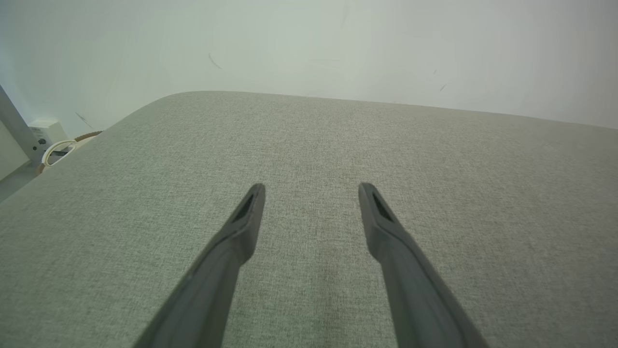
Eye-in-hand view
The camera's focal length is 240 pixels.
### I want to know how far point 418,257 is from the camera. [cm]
Point 418,257 sits about 6.6 centimeters away.

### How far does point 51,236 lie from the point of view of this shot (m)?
Maybe 0.173 meters.

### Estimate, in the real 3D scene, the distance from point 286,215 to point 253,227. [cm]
About 10.3 centimeters, straight-line.

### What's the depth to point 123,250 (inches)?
It's about 6.5 inches away.

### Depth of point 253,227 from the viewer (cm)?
8.7 centimeters from the camera.

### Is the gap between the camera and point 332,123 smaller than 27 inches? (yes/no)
Yes

